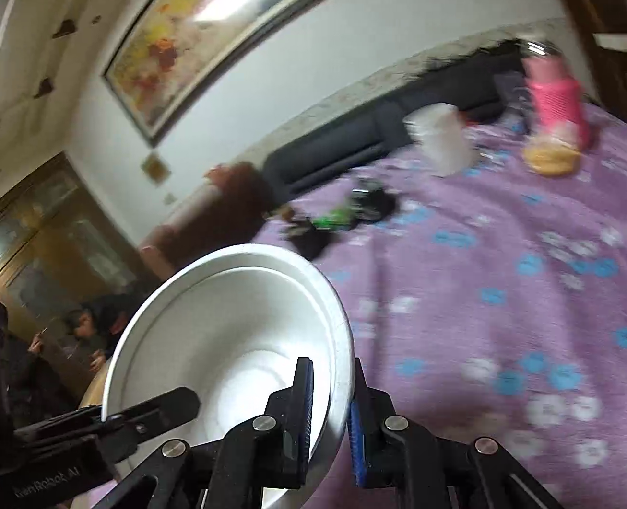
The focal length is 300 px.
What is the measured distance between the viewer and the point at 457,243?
29.8 centimetres

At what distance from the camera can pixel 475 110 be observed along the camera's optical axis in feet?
3.594

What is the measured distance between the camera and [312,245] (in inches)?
18.19

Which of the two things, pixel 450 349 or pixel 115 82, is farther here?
pixel 115 82

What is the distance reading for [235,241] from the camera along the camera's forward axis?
1707mm

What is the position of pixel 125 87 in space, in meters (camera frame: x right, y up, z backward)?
(-1.598, 1.484, -1.852)

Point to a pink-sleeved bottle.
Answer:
[559, 97]

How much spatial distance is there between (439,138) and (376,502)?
1.497 ft

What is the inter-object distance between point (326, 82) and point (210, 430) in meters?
1.801

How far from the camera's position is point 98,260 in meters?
2.678

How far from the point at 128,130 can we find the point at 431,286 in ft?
9.394

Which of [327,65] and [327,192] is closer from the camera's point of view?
[327,192]

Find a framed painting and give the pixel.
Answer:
(204,30)

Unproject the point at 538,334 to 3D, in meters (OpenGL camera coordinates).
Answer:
(0.165, -0.054, -0.165)

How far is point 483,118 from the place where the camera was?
1077 mm

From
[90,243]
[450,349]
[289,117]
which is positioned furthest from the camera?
[90,243]

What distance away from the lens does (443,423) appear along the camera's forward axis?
0.526ft

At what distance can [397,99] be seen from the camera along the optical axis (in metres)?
1.292

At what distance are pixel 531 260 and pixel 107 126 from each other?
322.0cm
